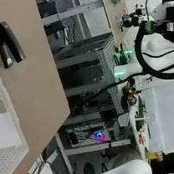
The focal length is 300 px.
estimated depth of the stapler at column 6, row 43 - 0.75 m.
estimated depth of the spot at column 109, row 52 - 2.40 m.
estimated depth of the spot at column 19, row 82 - 0.82 m.
estimated depth of the spot at column 80, row 135 - 2.63 m.
estimated depth of the spot at column 81, row 68 - 2.55 m.
estimated depth of the spot at column 74, row 148 - 2.62 m.
